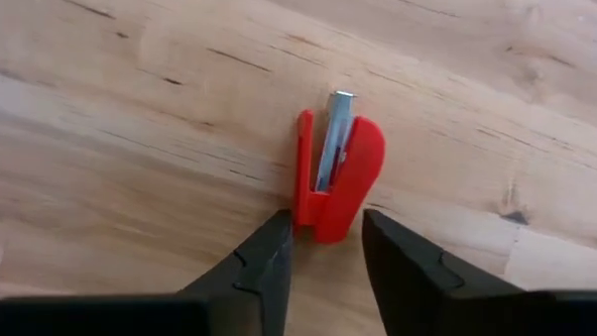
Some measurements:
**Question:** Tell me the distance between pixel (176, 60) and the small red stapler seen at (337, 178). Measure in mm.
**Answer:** 62

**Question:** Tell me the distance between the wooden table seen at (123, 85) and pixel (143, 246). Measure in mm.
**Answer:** 51

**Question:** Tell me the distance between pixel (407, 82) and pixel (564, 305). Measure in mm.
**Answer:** 91

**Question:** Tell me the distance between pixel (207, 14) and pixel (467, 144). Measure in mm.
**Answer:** 101

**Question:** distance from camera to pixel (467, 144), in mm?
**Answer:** 120

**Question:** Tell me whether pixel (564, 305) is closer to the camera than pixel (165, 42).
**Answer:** yes

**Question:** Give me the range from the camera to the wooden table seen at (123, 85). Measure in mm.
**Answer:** 100

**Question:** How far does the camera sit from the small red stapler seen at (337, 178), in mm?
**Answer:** 105

